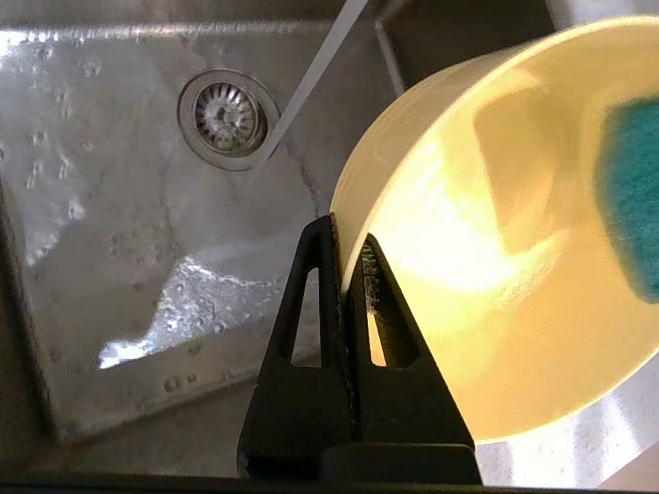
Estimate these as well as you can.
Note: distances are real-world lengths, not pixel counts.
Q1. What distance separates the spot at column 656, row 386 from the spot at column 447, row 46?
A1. 38.8 cm.

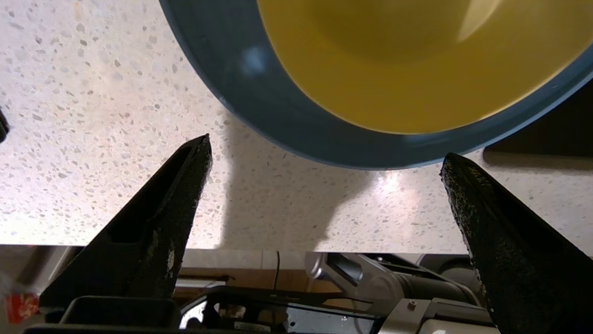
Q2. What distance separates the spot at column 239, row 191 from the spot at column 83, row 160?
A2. 10.5 cm.

